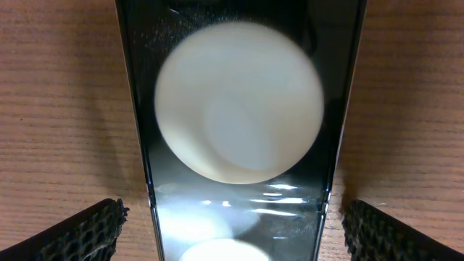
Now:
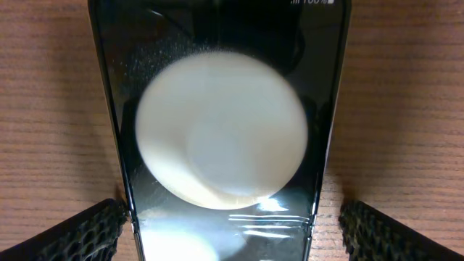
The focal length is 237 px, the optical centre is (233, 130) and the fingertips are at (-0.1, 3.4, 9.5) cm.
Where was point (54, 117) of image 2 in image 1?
[77, 92]
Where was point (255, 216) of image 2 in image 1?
[269, 192]
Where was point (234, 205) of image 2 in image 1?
[248, 180]
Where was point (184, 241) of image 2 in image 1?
[199, 216]
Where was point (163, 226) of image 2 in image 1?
[179, 201]
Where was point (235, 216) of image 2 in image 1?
[249, 192]
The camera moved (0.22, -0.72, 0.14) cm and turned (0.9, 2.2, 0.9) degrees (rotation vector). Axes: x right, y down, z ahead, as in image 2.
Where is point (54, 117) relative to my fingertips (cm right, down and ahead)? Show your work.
Same point in image 1: (77, 92)
Lens distortion: small
Without the rotation = (77, 92) rotated by (-0.9, -2.2, -0.9) degrees = (63, 97)
Shift in y = 97 − 117 = -20 px
Pixels from centre = 97 − 130 = -33 px
Depth = (focal length × move down − pixels from centre × move ahead) / shift = (237 × (-0.72) − (-33) × 0.14) / (-20) = (-170.64 − (-4.62)) / (-20) = -166.02 / (-20) = 8.3 cm
Right of the camera = (x − centre x) × depth / focal length = (54 − 233) × 8.3 / 237 = -6.3 cm
Down from the camera = (y − centre y) × depth / focal length = (117 − 130) × 8.3 / 237 = -0.5 cm
Offset = (right, down, depth) − fingertips = (-6.3, -0.5, 8.3) − (-0.1, 3.4, 9.5) = (-6.2, -3.9, -1.2) cm
Between the fingers? no
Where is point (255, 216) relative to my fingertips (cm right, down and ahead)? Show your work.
Same point in image 1: (269, 192)
Lens distortion: small
Without the rotation = (269, 192) rotated by (-0.9, -2.2, -0.9) degrees = (261, 195)
Shift in y = 195 − 216 = -21 px
Pixels from centre = 195 − 130 = 65 px
Depth = (focal length × move down − pixels from centre × move ahead) / shift = (237 × (-0.72) − 65 × 0.14) / (-21) = (-170.64 − 9.1) / (-21) = -179.74 / (-21) = 8.6 cm
Right of the camera = (x − centre x) × depth / focal length = (255 − 233) × 8.6 / 237 = 0.8 cm
Down from the camera = (y − centre y) × depth / focal length = (216 − 130) × 8.6 / 237 = 3.1 cm
Offset = (right, down, depth) − fingertips = (0.8, 3.1, 8.6) − (-0.1, 3.4, 9.5) = (0.9, -0.3, -0.9) cm
Between the fingers? yes
